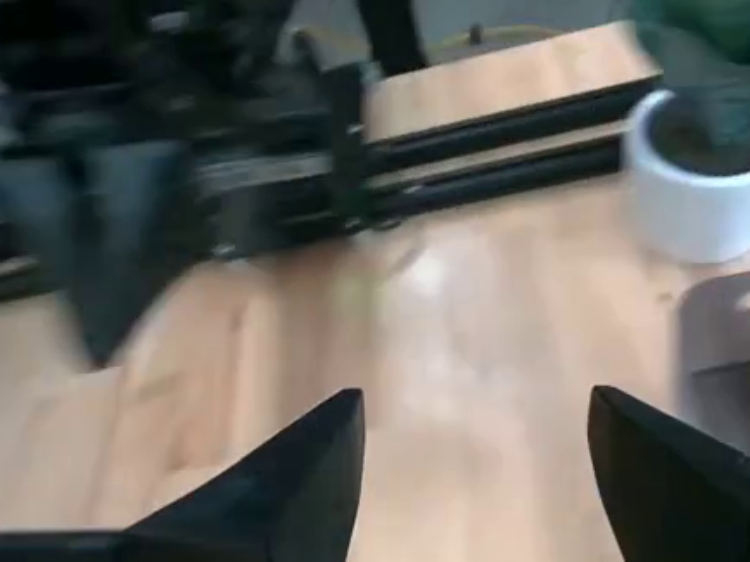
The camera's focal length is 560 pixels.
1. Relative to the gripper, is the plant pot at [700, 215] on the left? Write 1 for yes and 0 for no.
0
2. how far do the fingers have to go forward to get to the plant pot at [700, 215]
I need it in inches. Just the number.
9.2
